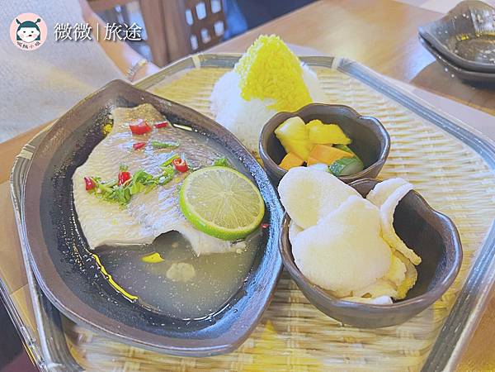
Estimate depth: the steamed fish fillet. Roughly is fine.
0.47 meters
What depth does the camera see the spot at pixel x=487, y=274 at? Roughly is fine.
0.42 meters
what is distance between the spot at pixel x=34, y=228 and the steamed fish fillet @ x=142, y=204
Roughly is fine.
0.07 meters
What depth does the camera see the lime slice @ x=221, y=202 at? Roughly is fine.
0.46 meters
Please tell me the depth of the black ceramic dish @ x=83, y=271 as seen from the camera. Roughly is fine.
0.44 meters
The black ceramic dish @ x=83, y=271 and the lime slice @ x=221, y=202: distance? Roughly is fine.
0.10 meters
